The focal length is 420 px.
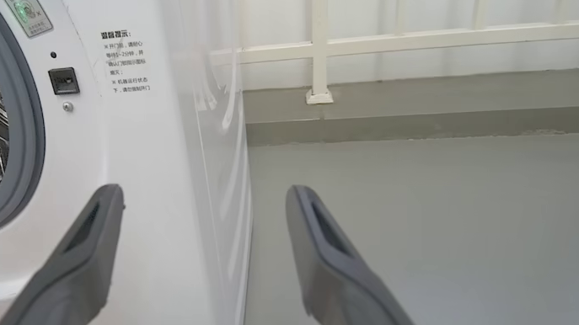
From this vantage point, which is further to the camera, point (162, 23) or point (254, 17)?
point (254, 17)

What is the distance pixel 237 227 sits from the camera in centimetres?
61.3

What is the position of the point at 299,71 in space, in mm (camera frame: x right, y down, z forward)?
(25, -276, 1313)

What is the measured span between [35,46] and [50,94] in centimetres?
4.0

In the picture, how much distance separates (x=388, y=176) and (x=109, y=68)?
85.6 centimetres

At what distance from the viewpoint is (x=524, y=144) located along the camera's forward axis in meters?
1.162

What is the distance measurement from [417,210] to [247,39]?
0.645 metres

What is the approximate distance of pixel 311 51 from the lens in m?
1.216

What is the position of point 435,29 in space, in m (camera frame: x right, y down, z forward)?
(0.391, -0.370, 1.268)

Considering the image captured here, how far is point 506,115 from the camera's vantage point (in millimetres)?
1185

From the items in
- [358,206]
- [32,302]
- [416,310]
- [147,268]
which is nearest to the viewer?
[32,302]

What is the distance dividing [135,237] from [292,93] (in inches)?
40.59

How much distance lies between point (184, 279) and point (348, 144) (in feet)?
2.824

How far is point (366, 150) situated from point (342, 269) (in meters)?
1.101

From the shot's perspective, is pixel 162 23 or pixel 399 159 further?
pixel 399 159

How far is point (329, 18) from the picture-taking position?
1224 mm

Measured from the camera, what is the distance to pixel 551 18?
4.164ft

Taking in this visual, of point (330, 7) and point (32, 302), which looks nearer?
point (32, 302)

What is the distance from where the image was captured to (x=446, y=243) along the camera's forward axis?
2.780 ft

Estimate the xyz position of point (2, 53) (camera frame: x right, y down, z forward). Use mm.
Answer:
(-226, -88, 290)

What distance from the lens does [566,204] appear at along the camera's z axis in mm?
948

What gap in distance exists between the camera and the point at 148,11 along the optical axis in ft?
0.872

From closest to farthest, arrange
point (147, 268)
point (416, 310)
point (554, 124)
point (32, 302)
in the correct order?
point (32, 302)
point (147, 268)
point (416, 310)
point (554, 124)
